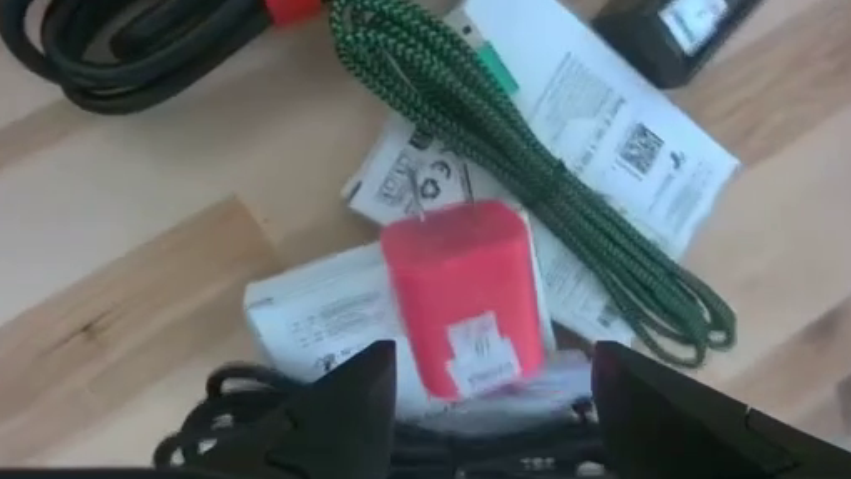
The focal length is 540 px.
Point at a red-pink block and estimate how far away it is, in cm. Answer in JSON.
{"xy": [461, 299], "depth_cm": 12.2}
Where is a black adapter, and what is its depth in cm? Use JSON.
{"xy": [681, 12], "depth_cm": 15.5}
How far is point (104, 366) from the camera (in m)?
0.164
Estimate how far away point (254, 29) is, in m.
0.134
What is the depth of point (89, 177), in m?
0.150
